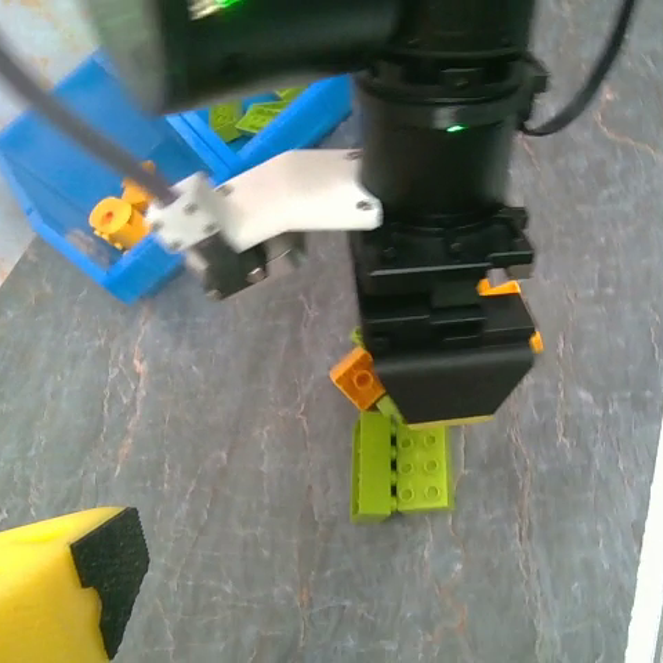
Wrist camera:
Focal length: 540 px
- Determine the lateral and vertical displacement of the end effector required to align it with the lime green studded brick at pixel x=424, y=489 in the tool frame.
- 10 millimetres right, 156 millimetres down.
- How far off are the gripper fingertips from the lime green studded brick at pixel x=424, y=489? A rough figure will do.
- 241 millimetres.
